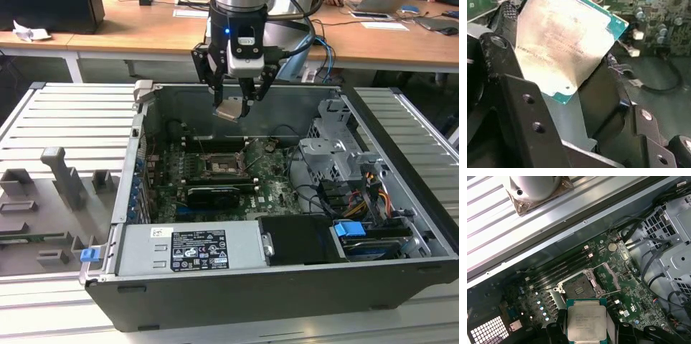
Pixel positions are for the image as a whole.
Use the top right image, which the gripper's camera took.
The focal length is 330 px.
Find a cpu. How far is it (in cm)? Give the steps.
Position in the image: (565, 44)
Endpoints: (517, 17), (598, 65)
Size in pixels = sqrt((598 - 517)^2 + (65 - 17)^2) = 94 px
True size: about 4.2 cm
Distance = focal length * true size / size in pixels = 330 * 4.2 / 94 = 14.7 cm
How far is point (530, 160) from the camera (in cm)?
6.7
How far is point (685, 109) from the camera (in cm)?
28.1
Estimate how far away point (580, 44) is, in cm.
14.2
